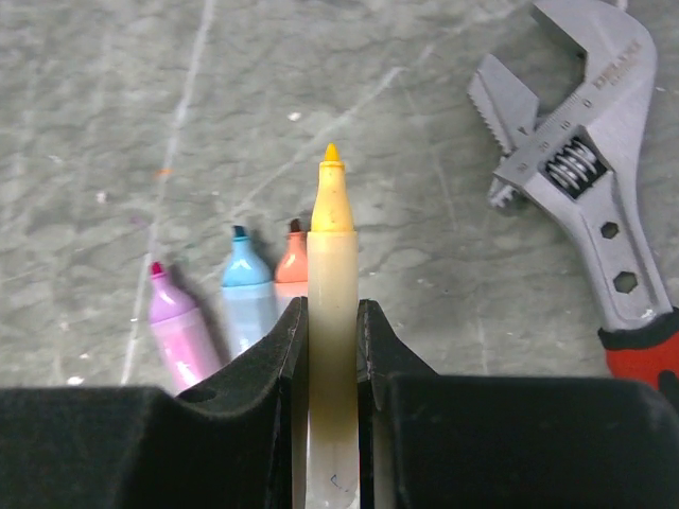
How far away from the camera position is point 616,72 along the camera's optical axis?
15.1 centimetres

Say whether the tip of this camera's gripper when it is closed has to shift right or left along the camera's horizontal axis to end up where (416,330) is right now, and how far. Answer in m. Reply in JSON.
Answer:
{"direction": "right", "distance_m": 0.032}

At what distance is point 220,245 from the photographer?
0.208 meters

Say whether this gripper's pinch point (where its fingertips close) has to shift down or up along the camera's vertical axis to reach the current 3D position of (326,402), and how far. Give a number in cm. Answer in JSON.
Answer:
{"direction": "down", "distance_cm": 2.2}

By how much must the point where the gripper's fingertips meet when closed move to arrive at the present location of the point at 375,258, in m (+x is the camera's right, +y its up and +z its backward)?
(0.015, 0.016, -0.045)

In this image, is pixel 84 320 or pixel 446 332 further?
pixel 84 320

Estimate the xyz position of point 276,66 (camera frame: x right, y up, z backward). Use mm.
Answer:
(-26, 78, -190)

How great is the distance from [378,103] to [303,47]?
0.038 m

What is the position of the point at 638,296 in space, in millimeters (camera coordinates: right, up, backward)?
(111, -16, -165)

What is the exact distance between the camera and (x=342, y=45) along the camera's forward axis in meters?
0.183

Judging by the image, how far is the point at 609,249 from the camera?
0.542 feet

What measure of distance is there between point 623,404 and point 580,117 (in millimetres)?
150

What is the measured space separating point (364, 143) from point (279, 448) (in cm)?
13.9

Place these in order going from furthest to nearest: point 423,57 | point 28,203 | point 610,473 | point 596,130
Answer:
point 28,203 > point 423,57 > point 596,130 > point 610,473

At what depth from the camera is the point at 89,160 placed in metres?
0.214

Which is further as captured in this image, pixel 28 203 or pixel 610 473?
pixel 28 203

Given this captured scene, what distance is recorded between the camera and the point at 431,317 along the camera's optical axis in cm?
19.3

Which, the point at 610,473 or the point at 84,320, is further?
the point at 84,320

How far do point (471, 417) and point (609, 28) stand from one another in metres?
0.168

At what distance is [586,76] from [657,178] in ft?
0.163

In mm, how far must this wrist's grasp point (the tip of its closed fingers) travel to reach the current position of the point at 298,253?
47

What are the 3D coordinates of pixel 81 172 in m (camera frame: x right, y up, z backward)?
(-0.119, 0.038, -0.216)

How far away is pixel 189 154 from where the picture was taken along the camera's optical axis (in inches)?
8.02

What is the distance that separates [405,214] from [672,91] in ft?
0.353

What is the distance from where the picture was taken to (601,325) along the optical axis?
0.589ft

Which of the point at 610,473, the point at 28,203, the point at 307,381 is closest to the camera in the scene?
the point at 610,473

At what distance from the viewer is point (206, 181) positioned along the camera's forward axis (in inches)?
8.04
